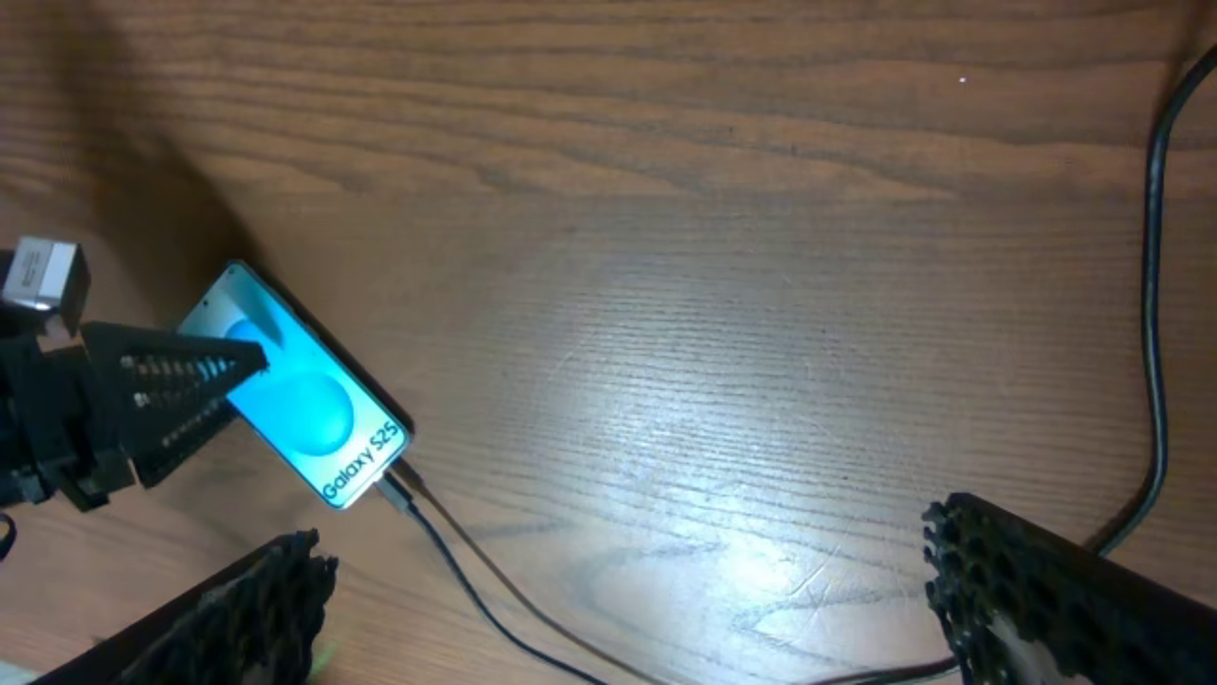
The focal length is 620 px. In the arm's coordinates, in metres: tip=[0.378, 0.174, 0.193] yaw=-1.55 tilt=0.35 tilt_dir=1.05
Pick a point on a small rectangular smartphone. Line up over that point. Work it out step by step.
Small rectangular smartphone: pixel (307, 402)
Going straight down, the gripper lands at: (736, 311)
Gap right in the picture ≈ -0.237 m
Gap up in the picture ≈ -0.067 m
Picture right, in the arm's axes = (cos(yaw), sin(yaw)) = (cos(-1.55), sin(-1.55)) = (0.021, -1.000)
Picture up, in the arm's axes = (-sin(yaw), cos(yaw)) = (1.000, 0.021)
Move = gap right × picture right + gap up × picture up = -0.237 × (0.021, -1.000) + (-0.067) × (1.000, 0.021) = (-0.072, 0.236) m
New position = tip + move = (0.378, 0.174) + (-0.072, 0.236) = (0.306, 0.410) m
Length of the move = √((-0.072)² + 0.236²) = 0.247 m
Already lined up (within 0.02 m)? 0.247 ≥ 0.02, so no
